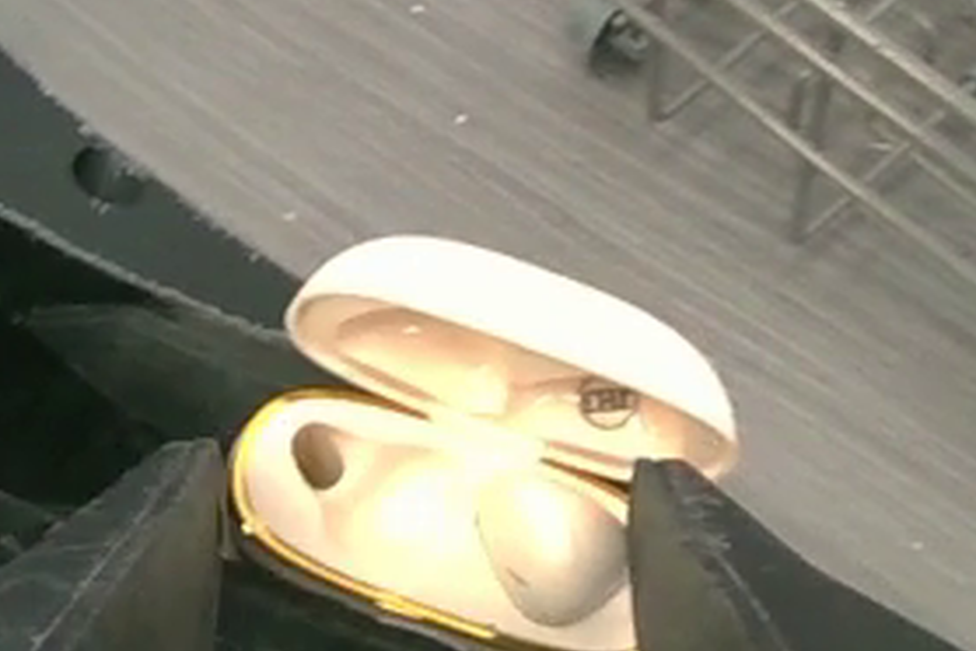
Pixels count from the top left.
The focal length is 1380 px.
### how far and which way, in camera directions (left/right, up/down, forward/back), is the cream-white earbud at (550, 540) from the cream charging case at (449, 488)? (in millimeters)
right: 11 millimeters; down: 5 millimeters; back: 5 millimeters

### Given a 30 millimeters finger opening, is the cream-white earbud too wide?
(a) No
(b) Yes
a

